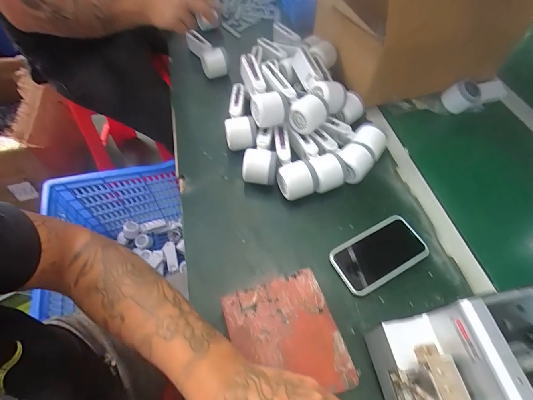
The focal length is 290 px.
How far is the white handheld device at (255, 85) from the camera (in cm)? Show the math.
Edge pixels: (250, 54), (270, 127)
True span parallel to the image plane ≈ 14.5 cm
Apparent span = √((270 - 250)² + (127 - 54)²) = 76 px
Distance = focal length · true span / apparent span = 290 · 14.5 / 76 = 55.3 cm
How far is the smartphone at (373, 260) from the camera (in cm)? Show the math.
Edge pixels: (341, 278), (415, 231)
True span parallel to the image plane ≈ 13.6 cm
Apparent span = √((415 - 341)² + (278 - 231)²) = 88 px
Distance = focal length · true span / apparent span = 290 · 13.6 / 88 = 44.8 cm
